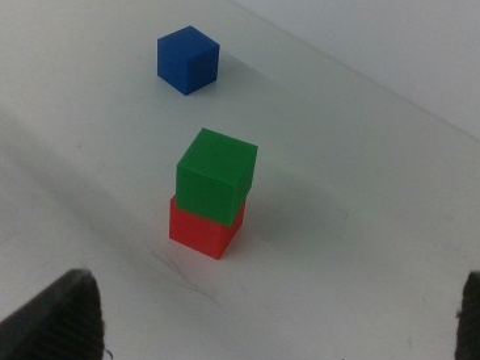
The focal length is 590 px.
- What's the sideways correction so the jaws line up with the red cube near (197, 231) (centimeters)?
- Left 5.3 cm.
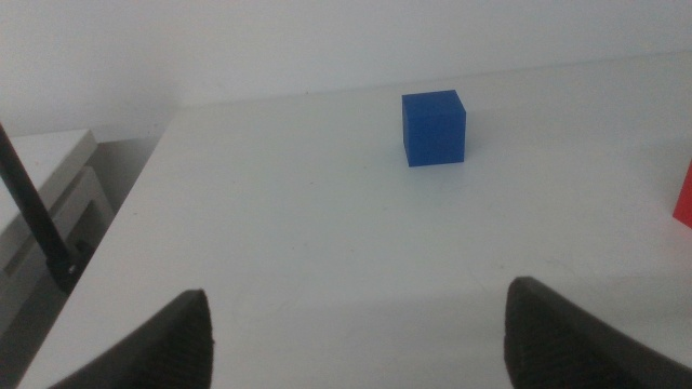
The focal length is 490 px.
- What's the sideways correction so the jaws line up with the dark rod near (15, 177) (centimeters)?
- Left 30.0 cm.
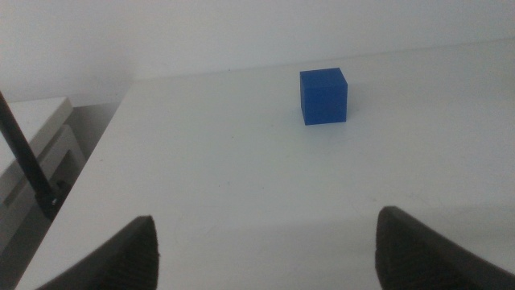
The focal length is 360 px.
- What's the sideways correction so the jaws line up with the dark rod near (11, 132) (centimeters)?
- Left 30.0 cm.
